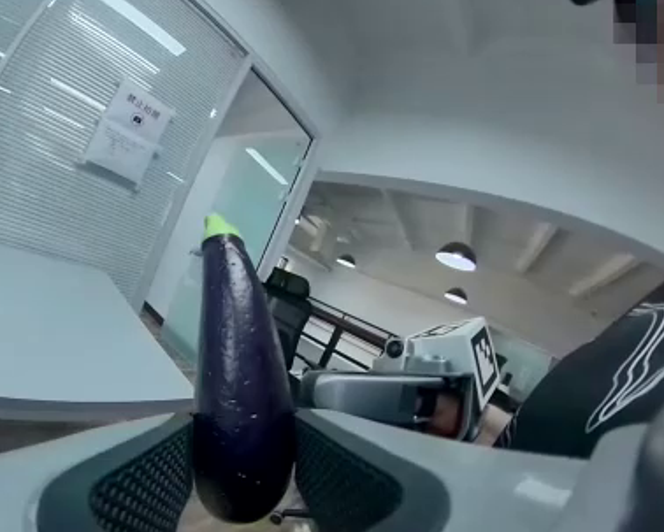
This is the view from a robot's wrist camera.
The distance from the camera to the spot at pixel (425, 311) is 5.52 m.
In this image, the depth of the spot at pixel (362, 169) is roughly 2.25 m.
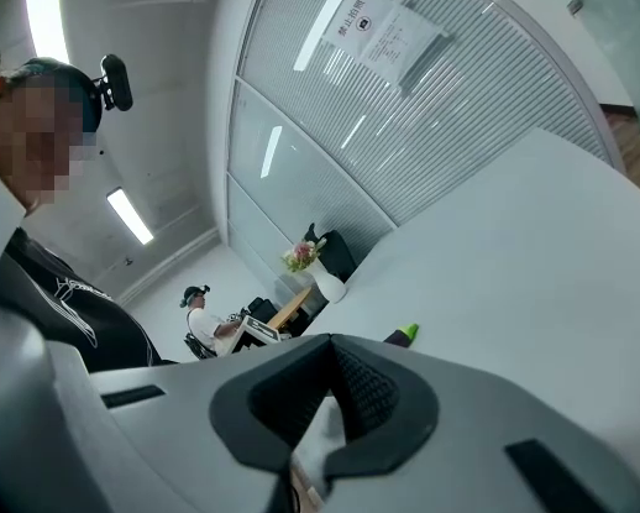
The distance from the camera to the spot at pixel (387, 153) is 0.85 m.
In this image, the depth of the spot at pixel (313, 270) is roughly 0.87 m.
